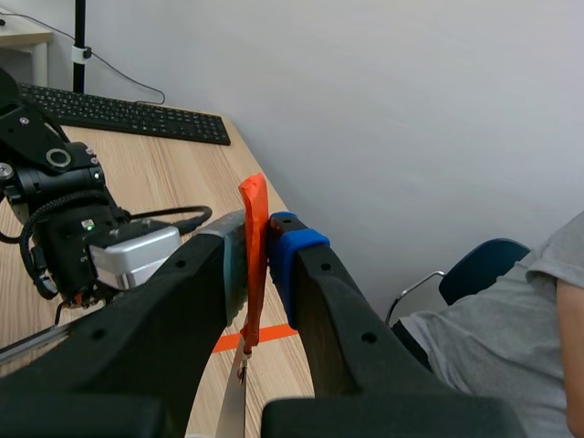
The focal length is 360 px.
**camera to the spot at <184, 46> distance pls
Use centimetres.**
89.6 cm.

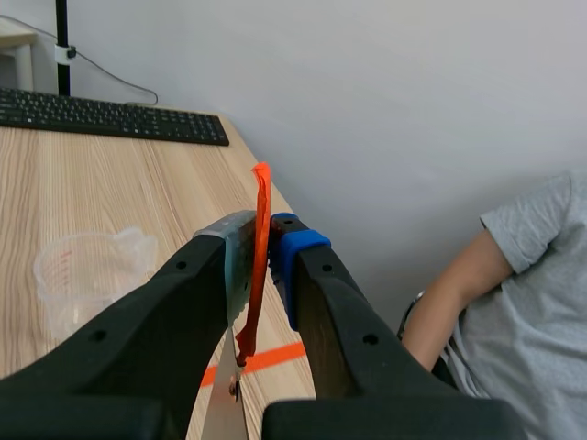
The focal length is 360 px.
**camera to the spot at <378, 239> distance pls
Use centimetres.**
98.4 cm.

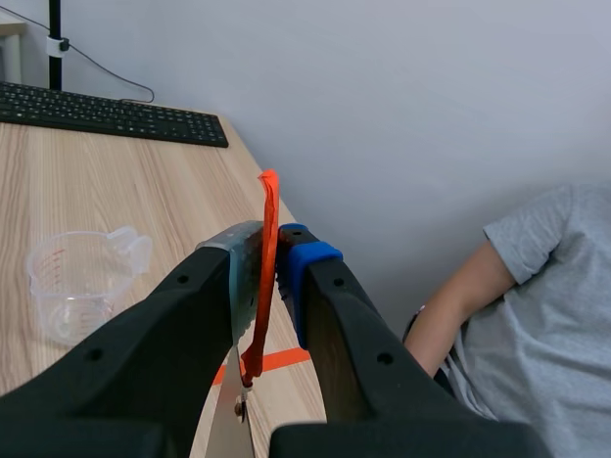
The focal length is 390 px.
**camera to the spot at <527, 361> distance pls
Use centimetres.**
62.9 cm.

